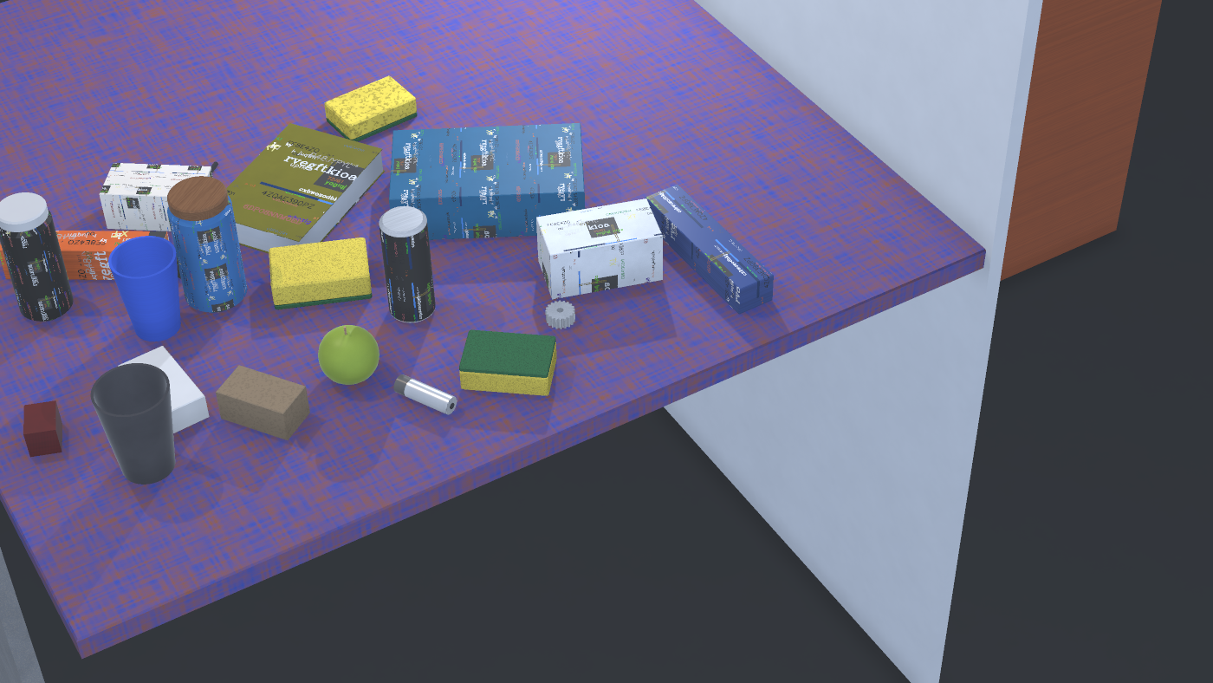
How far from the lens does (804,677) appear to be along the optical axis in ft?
9.686

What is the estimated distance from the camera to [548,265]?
2.279 meters

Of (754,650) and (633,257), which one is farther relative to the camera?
(754,650)

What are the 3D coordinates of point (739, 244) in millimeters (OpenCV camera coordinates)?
(154, -112, 2309)

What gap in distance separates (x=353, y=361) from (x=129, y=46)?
2.562 feet

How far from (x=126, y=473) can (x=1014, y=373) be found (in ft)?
5.913

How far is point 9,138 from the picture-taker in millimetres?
2552

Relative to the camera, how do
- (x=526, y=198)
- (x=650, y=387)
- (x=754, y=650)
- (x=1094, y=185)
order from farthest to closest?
(x=1094, y=185) > (x=754, y=650) > (x=526, y=198) > (x=650, y=387)

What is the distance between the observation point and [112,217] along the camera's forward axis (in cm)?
239.9

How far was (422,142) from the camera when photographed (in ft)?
7.951

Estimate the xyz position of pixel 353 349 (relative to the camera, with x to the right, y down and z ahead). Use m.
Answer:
(-0.275, 0.009, 2.161)

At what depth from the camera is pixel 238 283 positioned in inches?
89.91

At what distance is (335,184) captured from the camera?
241.3cm

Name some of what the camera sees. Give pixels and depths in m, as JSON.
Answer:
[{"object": "battery", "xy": [424, 394], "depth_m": 2.161}, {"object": "box", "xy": [488, 177], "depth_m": 2.370}]

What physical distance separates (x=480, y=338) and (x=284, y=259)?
0.889 ft

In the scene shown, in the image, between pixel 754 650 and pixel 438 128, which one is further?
pixel 754 650

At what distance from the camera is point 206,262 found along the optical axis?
7.338 feet

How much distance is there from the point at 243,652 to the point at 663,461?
0.749 m
